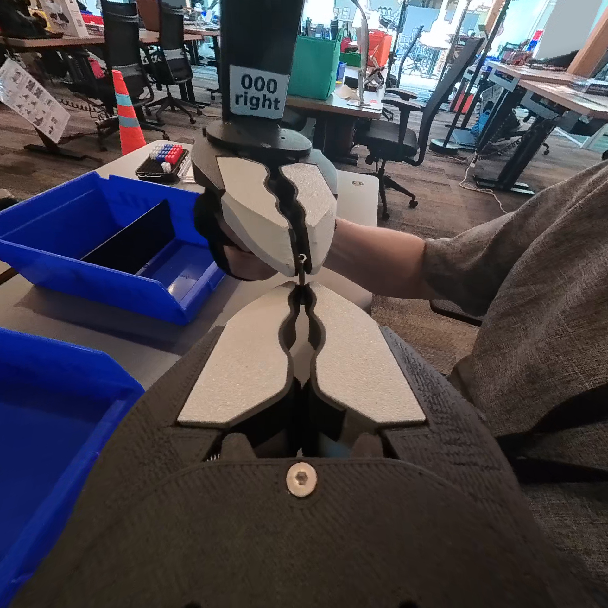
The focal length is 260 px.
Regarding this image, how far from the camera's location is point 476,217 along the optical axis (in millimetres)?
2216

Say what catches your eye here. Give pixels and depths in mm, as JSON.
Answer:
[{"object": "grey table", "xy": [82, 312], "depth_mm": 377}]

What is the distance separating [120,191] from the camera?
47.1cm

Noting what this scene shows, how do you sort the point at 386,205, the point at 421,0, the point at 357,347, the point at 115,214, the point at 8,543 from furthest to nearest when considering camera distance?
1. the point at 421,0
2. the point at 386,205
3. the point at 115,214
4. the point at 8,543
5. the point at 357,347

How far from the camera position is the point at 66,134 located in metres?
2.69

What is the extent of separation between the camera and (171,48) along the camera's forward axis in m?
2.85

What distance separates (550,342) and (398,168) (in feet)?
10.31

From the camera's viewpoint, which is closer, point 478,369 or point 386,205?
point 478,369

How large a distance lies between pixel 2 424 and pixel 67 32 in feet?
10.83

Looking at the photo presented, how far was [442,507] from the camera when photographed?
0.04m

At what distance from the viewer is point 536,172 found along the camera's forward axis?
3.08 meters

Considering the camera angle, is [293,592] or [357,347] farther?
[357,347]

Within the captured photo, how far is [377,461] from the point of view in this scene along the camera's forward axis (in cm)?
5.2

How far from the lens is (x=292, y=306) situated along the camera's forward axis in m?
0.11

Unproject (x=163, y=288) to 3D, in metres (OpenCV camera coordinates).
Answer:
(-0.166, -0.018, 0.300)

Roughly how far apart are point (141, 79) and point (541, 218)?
3.49 meters

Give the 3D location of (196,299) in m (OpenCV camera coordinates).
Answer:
(-0.151, -0.006, 0.359)

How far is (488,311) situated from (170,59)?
4.16 meters
